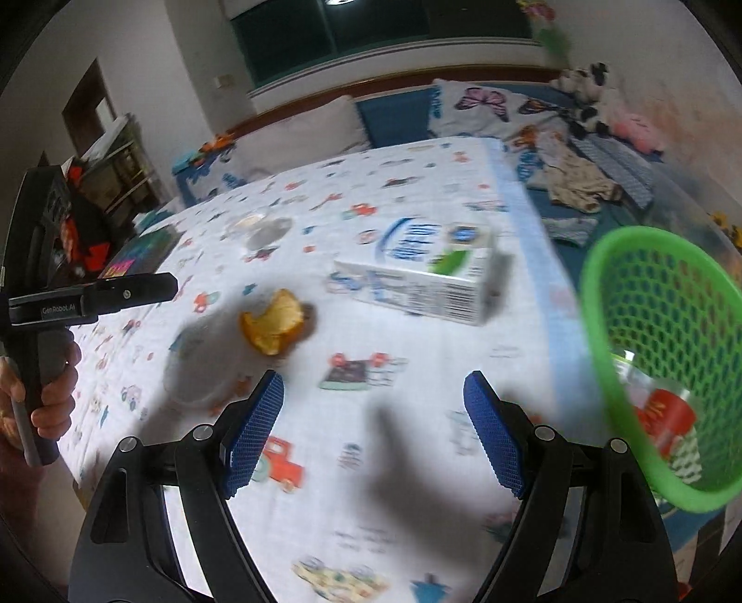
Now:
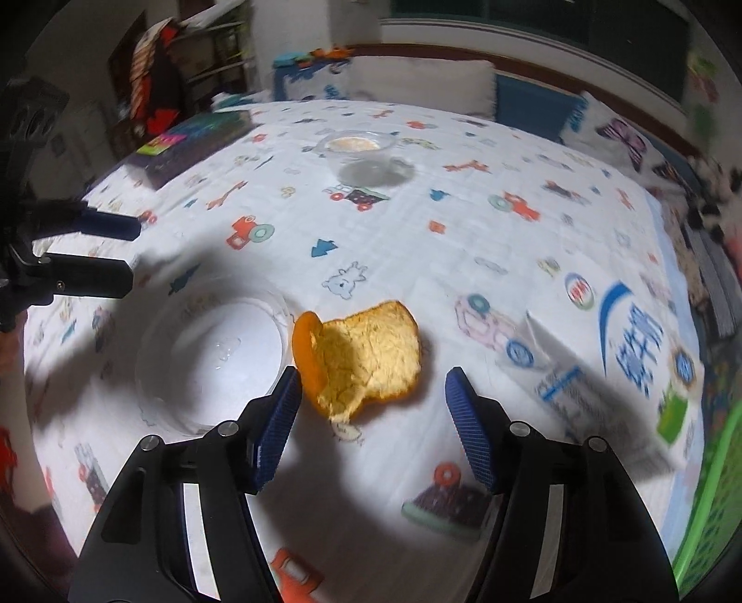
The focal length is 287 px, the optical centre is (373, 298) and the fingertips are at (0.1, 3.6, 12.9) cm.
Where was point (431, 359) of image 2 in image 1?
[314, 312]
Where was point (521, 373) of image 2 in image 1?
[361, 294]
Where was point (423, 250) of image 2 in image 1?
[302, 265]
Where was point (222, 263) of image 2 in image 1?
[196, 323]
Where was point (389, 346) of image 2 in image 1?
[286, 312]
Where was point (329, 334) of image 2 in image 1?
[260, 321]
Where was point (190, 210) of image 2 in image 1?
[162, 307]
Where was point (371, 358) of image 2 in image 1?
[280, 321]
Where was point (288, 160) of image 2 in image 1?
[213, 250]
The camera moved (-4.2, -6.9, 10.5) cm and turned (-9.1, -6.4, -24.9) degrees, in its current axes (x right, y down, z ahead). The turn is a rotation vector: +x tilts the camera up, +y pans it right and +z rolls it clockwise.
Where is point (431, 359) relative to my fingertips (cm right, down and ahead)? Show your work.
Match in image 1: (314, 312)
Lens distortion: small
With the camera's turn undone = (314, 312) rotated by (9.1, 6.4, 24.9) degrees = (355, 249)
Shift in y = 249 - 359 = -110 px
Pixels from centre = 249 - 298 = -49 px
Depth = (focal length · move down - pixels from centre · move ahead) / shift = (287 · (-6.9) - (-49) · 10.5) / (-110) = (-1980.3 - (-514.5)) / (-110) = -1465.8 / (-110) = 13.3 cm
Right of the camera = (x - centre x) · depth / focal length = (431 - 373) · 13.3 / 287 = 2.7 cm
Down from the camera = (y - centre y) · depth / focal length = (359 - 298) · 13.3 / 287 = 2.8 cm
Offset = (right, down, depth) - fingertips = (2.7, 2.8, 13.3) - (0.1, 3.6, 12.9) = (2.6, -0.8, 0.4) cm
Between the fingers? maybe
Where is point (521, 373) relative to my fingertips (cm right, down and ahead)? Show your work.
Match in image 1: (361, 294)
Lens distortion: large, but it has little effect on this depth
With the camera's turn undone = (361, 294) rotated by (9.1, 6.4, 24.9) degrees = (405, 251)
Shift in y = 251 - 373 = -122 px
Pixels from centre = 251 - 298 = -47 px
Depth = (focal length · move down - pixels from centre · move ahead) / shift = (287 · (-6.9) - (-47) · 10.5) / (-122) = (-1980.3 - (-493.5)) / (-122) = -1486.8 / (-122) = 12.2 cm
Right of the camera ≈ 7.1 cm
Down from the camera ≈ 3.6 cm
Offset = (right, down, depth) - fingertips = (7.1, 3.6, 12.2) - (0.1, 3.6, 12.9) = (7.0, 0.0, -0.7) cm
Between the fingers? no
